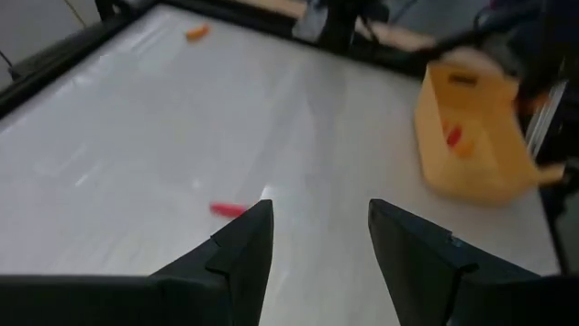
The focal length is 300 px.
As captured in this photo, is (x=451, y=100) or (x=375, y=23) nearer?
(x=451, y=100)

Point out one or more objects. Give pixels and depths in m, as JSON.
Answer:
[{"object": "red chilli", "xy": [228, 209], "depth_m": 0.342}]

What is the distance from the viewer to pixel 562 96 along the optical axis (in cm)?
46.8

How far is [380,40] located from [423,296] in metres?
0.620

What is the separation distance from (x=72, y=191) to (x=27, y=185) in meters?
0.049

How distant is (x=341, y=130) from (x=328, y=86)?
10.4 centimetres

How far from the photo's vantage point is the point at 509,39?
1.652ft

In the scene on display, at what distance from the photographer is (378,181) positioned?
398 mm

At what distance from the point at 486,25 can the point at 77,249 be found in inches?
25.83

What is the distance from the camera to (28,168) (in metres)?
0.346

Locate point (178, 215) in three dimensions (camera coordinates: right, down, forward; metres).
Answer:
(-0.124, 0.059, 0.334)

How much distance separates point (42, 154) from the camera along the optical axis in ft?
1.181

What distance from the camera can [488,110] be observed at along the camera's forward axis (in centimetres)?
47.4

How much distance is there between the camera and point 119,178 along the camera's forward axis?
1.158 feet

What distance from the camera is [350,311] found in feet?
0.960

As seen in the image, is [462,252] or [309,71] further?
[309,71]

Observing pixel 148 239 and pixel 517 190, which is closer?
pixel 148 239

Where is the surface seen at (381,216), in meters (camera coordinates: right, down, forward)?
(0.029, 0.017, 0.092)
